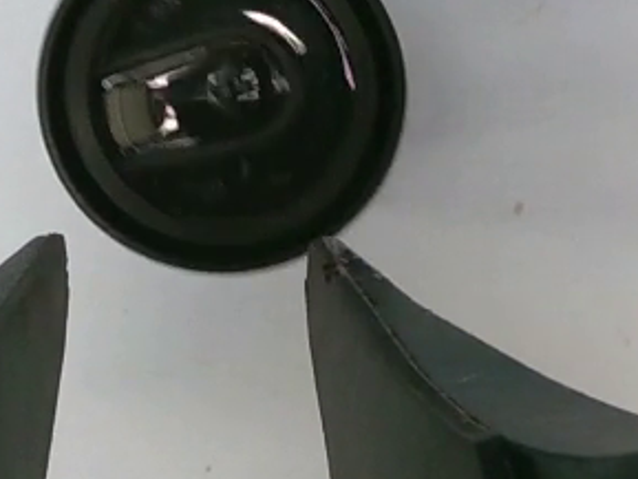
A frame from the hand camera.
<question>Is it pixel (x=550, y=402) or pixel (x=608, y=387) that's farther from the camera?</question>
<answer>Pixel (x=608, y=387)</answer>
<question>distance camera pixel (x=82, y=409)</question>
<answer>12 in</answer>
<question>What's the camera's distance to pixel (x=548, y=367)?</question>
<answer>13 in</answer>
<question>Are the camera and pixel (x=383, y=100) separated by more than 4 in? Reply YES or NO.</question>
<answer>YES</answer>
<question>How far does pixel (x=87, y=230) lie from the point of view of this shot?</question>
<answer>12 in</answer>
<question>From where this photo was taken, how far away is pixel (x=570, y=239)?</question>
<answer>13 in</answer>
